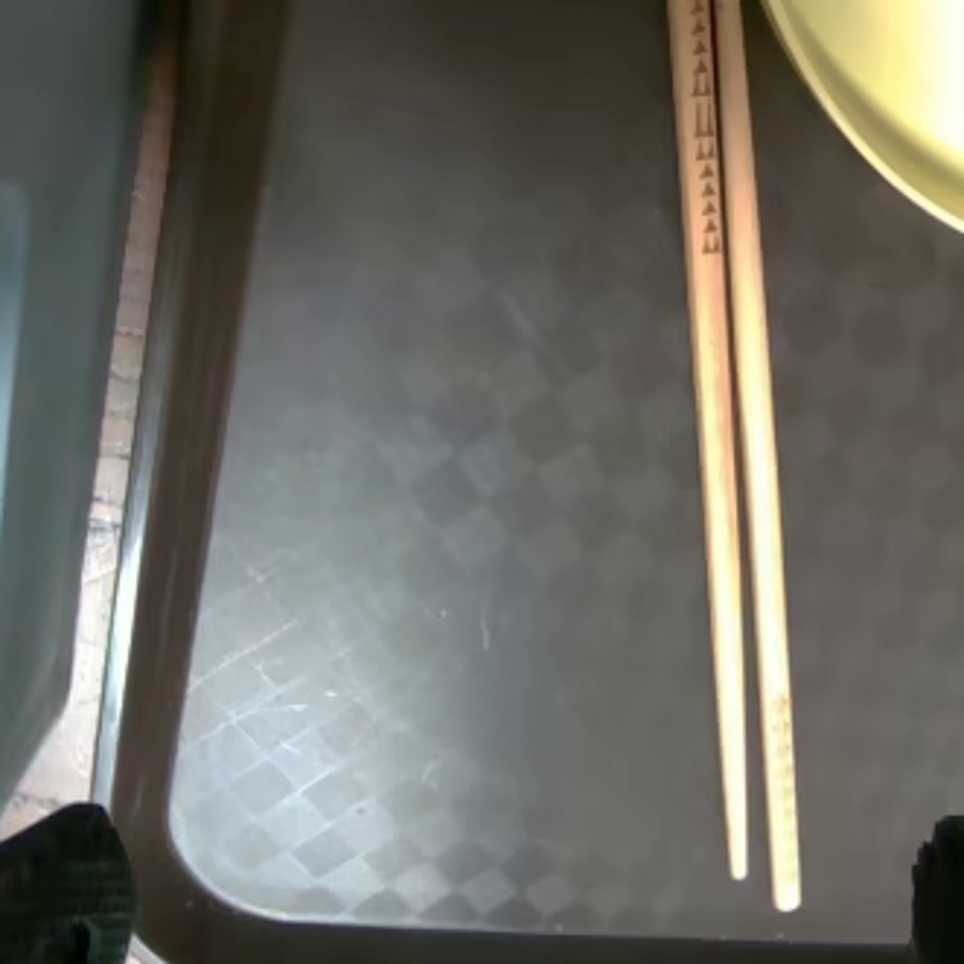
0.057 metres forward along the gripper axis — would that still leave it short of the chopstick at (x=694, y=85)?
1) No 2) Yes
2
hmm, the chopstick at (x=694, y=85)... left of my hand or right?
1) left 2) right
2
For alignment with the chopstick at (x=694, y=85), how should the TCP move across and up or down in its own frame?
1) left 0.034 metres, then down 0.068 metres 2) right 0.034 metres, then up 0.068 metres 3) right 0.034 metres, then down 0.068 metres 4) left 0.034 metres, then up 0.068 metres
2
